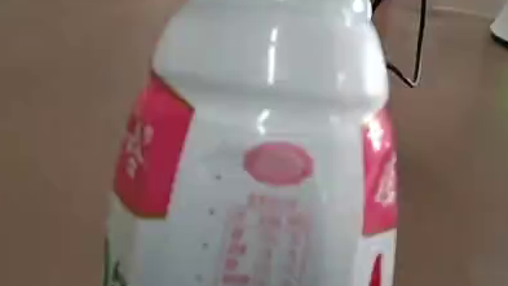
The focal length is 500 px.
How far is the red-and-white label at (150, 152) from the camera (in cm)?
8.7
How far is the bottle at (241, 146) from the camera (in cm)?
9.4
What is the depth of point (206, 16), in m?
0.091
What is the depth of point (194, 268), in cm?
8.7
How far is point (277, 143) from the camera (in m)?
0.086
